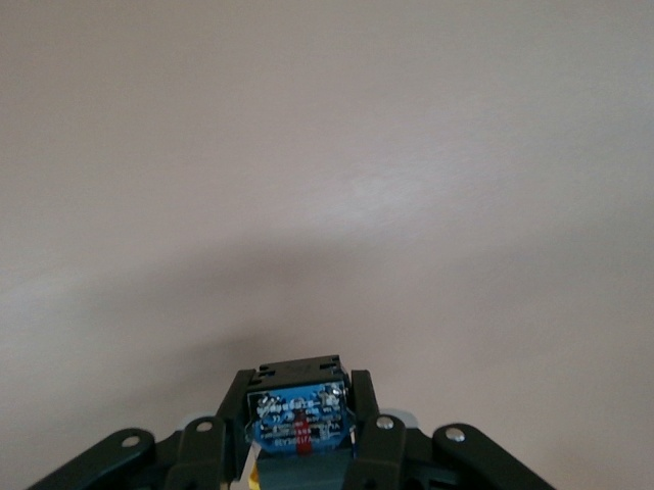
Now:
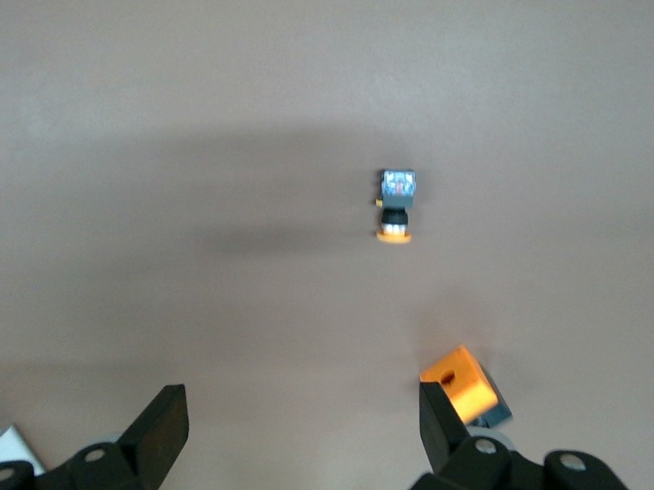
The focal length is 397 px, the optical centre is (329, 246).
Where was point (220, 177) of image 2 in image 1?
[165, 383]
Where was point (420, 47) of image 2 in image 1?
[402, 133]
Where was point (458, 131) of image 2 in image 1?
[489, 225]
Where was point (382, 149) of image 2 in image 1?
[392, 279]
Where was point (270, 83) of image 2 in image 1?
[208, 232]
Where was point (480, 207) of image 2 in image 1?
[558, 320]
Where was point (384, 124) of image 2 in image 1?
[384, 244]
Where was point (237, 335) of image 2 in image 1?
out of view
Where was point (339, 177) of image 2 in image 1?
[342, 335]
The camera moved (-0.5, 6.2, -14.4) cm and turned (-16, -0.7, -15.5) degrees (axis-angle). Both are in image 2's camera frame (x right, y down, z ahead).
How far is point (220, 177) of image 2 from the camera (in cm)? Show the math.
Same point in image 1: (165, 383)
Lens distortion: small
With the camera's turn undone = (165, 383) rotated by (16, 0.7, 15.5) degrees = (162, 223)
Disparity in x = 162 - 220 = -58 px
Pixels from centre = 162 - 329 = -167 px
Depth = (focal length * move right - pixels from centre * move ahead) / disparity = (397 * (-0.5) - (-167) * (-14.4)) / (-58) = (-198.5 - 2404.8) / (-58) = -2603.3 / (-58) = 44.9 cm
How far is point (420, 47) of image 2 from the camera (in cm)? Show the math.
Same point in image 1: (402, 133)
Lens distortion: small
With the camera's turn undone = (402, 133) rotated by (16, 0.7, 15.5) degrees = (464, 29)
Disparity in x = 464 - 420 = 44 px
Pixels from centre = 464 - 329 = 135 px
Depth = (focal length * move right - pixels from centre * move ahead) / disparity = (397 * (-0.5) - 135 * (-14.4)) / 44 = (-198.5 - (-1944)) / 44 = 1745.5 / 44 = 39.7 cm
